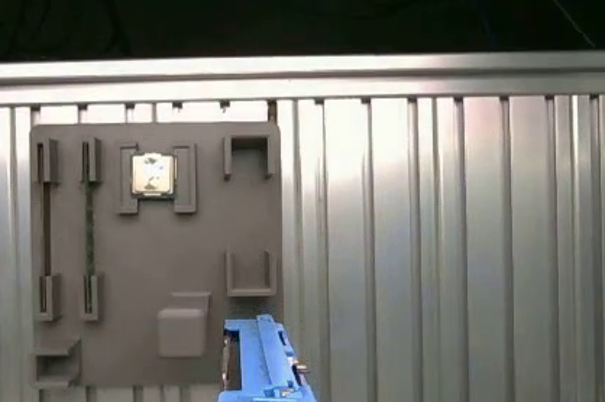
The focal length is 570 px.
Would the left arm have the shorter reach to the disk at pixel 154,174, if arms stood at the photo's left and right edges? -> Yes
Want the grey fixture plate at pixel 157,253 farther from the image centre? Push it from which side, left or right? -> Right
